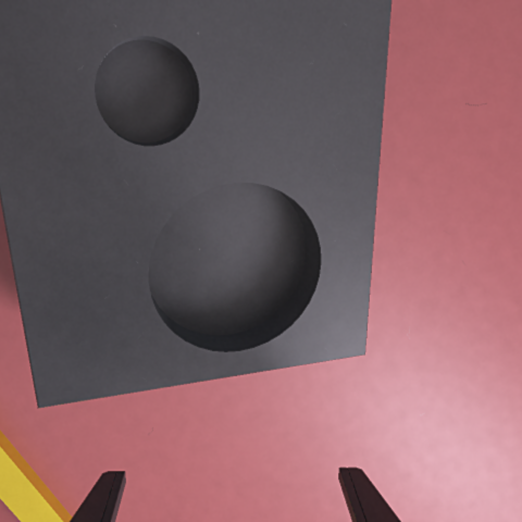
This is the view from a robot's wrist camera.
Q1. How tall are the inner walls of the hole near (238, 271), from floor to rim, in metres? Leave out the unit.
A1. 0.010

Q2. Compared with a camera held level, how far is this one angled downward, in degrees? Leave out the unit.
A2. 64

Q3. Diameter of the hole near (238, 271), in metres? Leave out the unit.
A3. 0.046

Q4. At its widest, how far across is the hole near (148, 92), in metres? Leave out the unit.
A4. 0.023

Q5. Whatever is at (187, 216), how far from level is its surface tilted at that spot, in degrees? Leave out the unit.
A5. 0

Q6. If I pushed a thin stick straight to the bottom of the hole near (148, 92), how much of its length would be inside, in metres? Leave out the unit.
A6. 0.008

